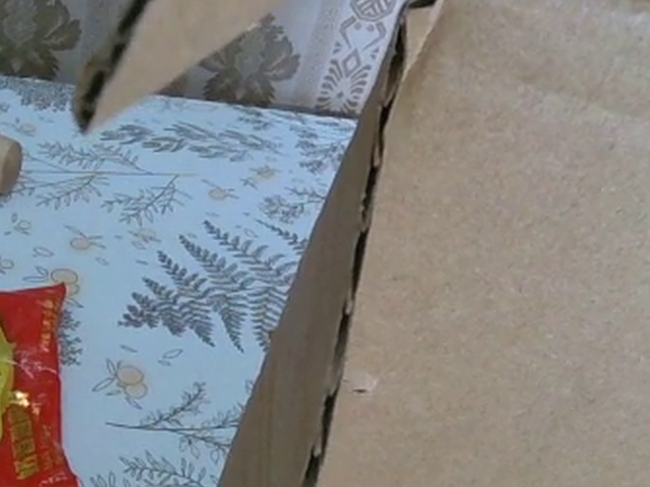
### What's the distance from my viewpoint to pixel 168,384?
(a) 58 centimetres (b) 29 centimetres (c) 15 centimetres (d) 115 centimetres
b

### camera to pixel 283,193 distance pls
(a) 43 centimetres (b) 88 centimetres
a

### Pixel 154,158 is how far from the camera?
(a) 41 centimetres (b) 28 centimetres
a

